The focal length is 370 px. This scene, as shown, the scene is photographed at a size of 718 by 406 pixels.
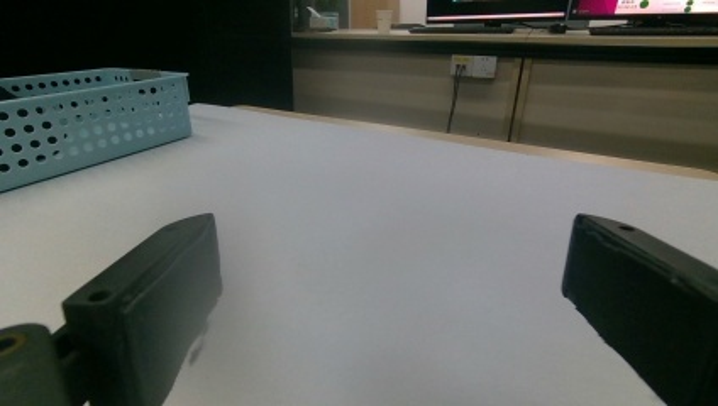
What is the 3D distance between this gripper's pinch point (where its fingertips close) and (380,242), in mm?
161

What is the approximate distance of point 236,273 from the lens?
24.3 cm

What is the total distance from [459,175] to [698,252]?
0.19 metres

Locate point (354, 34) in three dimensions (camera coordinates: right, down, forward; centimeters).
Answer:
(-1.6, -70.8, 154.8)

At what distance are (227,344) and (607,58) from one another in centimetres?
152.0

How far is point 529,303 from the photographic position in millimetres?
212

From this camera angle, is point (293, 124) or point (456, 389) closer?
point (456, 389)

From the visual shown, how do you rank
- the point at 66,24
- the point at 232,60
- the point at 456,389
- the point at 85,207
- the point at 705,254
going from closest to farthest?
1. the point at 456,389
2. the point at 705,254
3. the point at 85,207
4. the point at 66,24
5. the point at 232,60

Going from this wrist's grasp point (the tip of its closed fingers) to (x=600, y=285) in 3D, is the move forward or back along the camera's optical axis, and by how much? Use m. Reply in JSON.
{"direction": "back", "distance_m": 0.032}

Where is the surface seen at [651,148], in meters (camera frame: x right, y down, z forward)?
(1.038, -0.193, 1.295)

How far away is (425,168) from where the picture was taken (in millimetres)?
397

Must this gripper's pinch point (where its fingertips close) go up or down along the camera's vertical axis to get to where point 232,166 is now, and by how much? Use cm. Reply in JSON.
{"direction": "up", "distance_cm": 4.7}

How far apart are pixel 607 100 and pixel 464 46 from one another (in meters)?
0.55

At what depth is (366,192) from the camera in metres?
0.35

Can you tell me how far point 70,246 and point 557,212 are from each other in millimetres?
386

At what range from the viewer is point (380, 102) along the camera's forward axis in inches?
66.37

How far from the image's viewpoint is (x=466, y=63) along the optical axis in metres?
1.44

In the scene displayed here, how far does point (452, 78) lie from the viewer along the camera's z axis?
1.49 metres

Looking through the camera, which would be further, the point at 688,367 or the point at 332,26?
the point at 332,26

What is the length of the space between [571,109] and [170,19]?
53.95 inches

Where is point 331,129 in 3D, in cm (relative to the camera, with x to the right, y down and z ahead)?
(-3.9, -10.5, 53.0)

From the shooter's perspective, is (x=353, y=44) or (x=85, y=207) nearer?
(x=85, y=207)

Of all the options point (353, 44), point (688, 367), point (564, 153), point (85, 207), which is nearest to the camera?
point (688, 367)

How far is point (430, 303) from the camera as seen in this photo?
215 mm

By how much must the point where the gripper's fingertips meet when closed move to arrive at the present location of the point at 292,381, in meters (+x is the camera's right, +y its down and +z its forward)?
(-0.040, 0.077, 0.059)

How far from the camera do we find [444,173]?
384 mm

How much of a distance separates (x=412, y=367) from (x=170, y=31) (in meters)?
1.14
